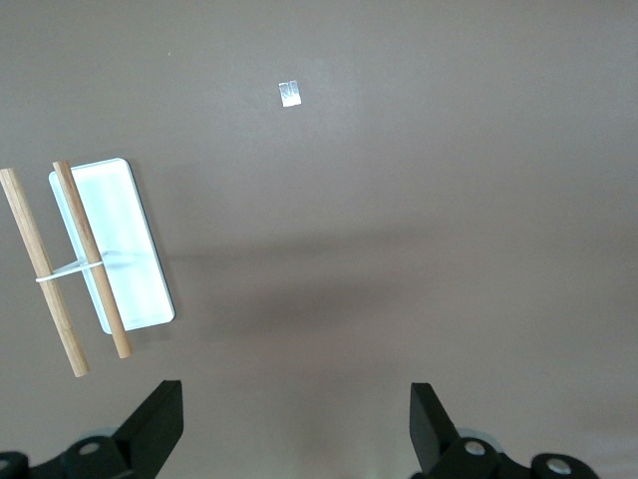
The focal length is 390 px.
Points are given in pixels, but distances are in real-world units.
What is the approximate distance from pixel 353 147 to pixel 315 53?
0.431ft

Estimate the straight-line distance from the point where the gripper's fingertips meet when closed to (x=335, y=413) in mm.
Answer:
504

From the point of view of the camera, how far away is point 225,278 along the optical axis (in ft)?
1.861

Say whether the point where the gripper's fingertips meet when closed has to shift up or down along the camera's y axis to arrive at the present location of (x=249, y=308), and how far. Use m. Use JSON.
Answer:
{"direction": "down", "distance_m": 0.035}

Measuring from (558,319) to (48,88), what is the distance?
806 mm

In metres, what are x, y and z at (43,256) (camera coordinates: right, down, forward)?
(-0.305, 0.014, 0.419)

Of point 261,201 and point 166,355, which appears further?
point 166,355

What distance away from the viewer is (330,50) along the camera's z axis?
0.508 meters

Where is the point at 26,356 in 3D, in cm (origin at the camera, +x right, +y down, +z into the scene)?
(-44.6, 17.0, 57.8)

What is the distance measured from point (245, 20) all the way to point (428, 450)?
532 mm

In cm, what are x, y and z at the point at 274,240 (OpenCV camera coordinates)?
(-6.8, -0.4, 55.8)

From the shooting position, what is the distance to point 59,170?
0.422 meters

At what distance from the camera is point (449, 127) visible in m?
0.534

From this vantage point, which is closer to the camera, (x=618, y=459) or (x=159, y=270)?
(x=159, y=270)

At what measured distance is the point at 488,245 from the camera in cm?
57.2

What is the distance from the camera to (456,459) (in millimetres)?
100

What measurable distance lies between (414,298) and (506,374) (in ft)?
0.676

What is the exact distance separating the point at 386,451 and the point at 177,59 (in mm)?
672

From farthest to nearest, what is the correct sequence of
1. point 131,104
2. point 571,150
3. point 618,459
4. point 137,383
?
1. point 618,459
2. point 137,383
3. point 571,150
4. point 131,104

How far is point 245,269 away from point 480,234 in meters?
0.350

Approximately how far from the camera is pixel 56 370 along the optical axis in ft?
1.920

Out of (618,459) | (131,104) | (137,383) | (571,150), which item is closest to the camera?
(131,104)

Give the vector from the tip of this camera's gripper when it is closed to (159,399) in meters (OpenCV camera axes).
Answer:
(-0.046, -0.009, -0.033)

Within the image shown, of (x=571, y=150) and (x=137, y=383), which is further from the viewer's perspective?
(x=137, y=383)

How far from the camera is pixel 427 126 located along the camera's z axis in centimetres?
53.3

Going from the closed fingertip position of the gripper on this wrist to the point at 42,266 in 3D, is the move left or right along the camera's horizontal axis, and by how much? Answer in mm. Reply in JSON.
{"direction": "left", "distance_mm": 295}

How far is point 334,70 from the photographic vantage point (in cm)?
51.3
